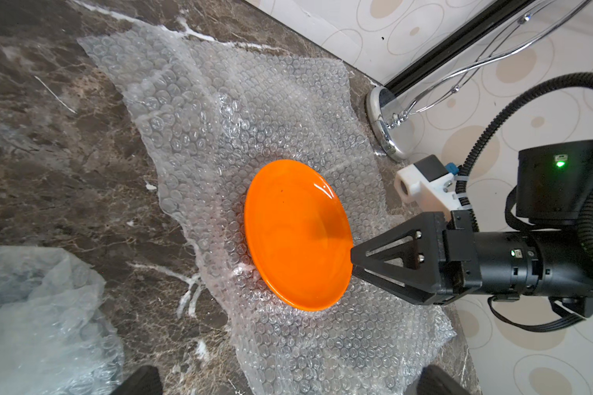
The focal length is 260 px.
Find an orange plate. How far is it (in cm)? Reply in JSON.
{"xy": [296, 238], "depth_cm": 28.3}
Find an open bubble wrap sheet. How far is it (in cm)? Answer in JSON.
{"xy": [240, 120], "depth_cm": 27.8}
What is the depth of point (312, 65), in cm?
40.5
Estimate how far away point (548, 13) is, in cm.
46.2
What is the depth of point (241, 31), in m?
0.317
